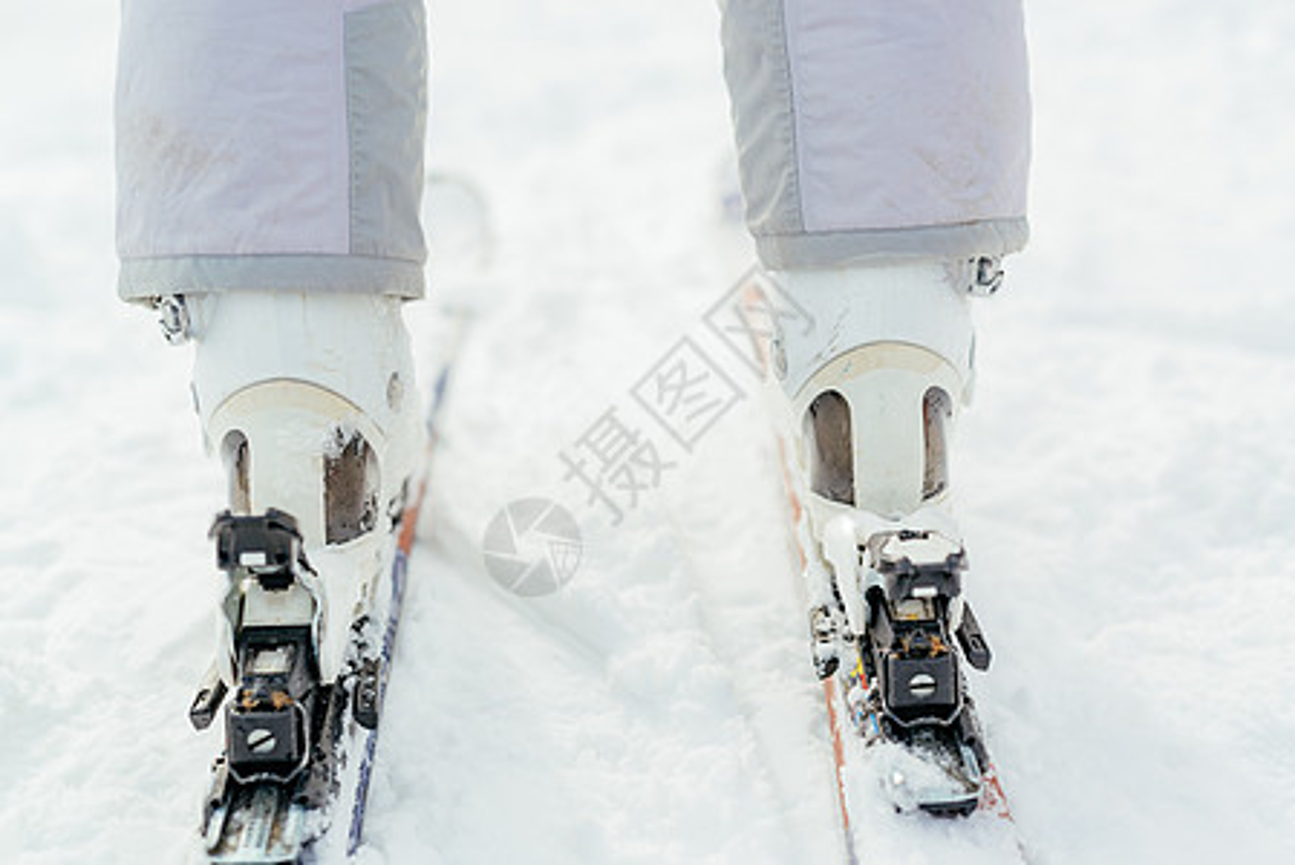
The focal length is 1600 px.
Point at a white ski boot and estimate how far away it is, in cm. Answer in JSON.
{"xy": [886, 503], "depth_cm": 87.8}
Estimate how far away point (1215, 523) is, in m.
1.07
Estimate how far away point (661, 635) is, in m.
1.00
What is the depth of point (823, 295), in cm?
87.1
